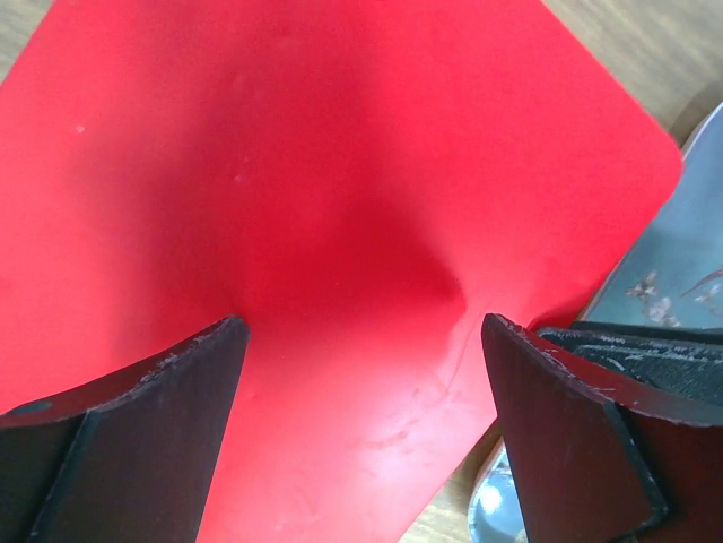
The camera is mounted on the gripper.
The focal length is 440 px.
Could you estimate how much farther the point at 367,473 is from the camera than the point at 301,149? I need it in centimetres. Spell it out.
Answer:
Three centimetres.
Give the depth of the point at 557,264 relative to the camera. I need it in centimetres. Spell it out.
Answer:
Sixteen centimetres.
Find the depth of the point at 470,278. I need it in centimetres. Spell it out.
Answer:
Sixteen centimetres.
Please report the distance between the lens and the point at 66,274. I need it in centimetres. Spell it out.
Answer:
Fourteen centimetres.
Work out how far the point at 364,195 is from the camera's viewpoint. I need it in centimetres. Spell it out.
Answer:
Fifteen centimetres.
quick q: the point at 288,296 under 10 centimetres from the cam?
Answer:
No.
